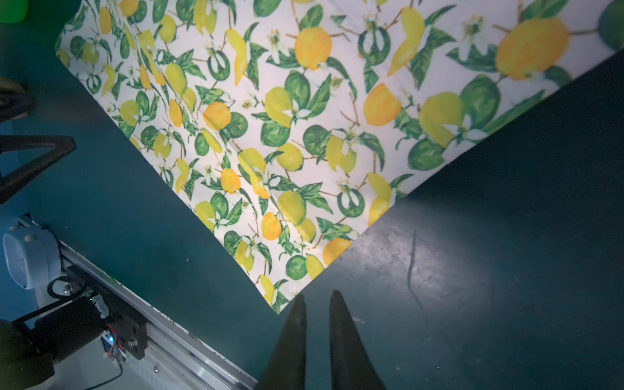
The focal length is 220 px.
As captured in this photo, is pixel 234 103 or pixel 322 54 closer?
pixel 322 54

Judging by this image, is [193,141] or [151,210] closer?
[193,141]

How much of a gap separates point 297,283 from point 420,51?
0.170 meters

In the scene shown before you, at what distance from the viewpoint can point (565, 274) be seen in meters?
0.117

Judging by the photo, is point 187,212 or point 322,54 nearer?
point 322,54

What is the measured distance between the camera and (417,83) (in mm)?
121

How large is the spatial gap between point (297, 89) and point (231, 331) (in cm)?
24.1

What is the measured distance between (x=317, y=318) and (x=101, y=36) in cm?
34.2

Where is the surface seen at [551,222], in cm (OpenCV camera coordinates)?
(12.8, 1.7, 11.6)

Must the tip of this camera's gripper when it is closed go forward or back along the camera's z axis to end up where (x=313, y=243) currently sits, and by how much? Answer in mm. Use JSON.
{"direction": "forward", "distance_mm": 68}

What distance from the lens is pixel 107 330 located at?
0.344 meters

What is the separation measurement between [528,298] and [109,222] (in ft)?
1.460

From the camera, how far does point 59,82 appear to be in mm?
290

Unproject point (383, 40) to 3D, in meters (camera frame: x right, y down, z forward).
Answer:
(0.041, -0.078, 0.123)

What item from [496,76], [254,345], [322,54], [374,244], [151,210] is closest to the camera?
[496,76]

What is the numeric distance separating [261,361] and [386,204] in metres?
0.207

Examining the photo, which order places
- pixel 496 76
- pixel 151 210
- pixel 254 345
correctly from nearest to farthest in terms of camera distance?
pixel 496 76 → pixel 254 345 → pixel 151 210

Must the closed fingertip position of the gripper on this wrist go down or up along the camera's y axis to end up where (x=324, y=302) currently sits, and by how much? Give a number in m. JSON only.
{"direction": "down", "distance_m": 0.039}

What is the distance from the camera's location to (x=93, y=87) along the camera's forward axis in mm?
249

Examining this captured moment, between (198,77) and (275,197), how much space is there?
0.360 ft

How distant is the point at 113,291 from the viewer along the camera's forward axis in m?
0.339

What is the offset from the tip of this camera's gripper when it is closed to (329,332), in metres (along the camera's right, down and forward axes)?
(0.011, 0.064, 0.093)

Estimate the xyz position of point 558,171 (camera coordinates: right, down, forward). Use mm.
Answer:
(126, -8, 111)

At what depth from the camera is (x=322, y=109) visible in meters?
0.143

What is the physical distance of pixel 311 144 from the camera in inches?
5.92

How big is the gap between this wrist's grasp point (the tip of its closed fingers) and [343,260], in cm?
7.8

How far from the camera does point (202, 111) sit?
181mm
